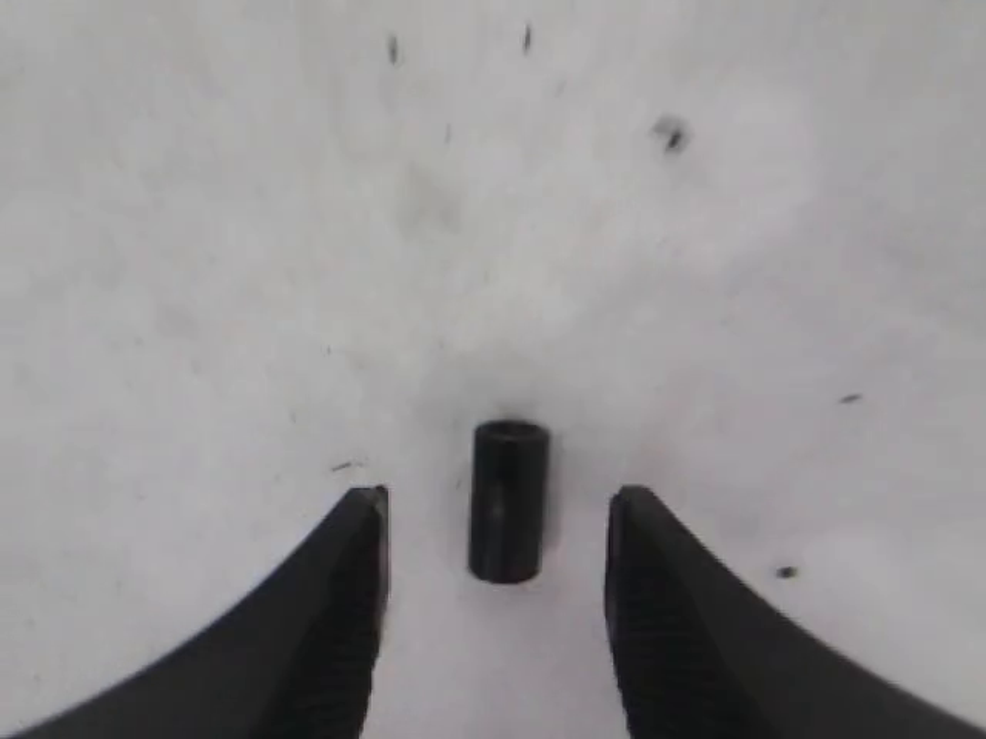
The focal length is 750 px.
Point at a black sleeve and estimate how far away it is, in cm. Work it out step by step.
Pixel: (509, 499)
Edges: (504, 584), (513, 421)
Apparent span = sqrt((513 - 504)^2 + (584 - 421)^2) = 163 px
True span: about 4.3 cm
Distance from the camera = focal length * true span / apparent span = 750 * 4.3 / 163 = 19.8 cm
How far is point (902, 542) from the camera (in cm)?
22.1
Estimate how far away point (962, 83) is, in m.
0.205
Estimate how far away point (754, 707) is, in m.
0.064
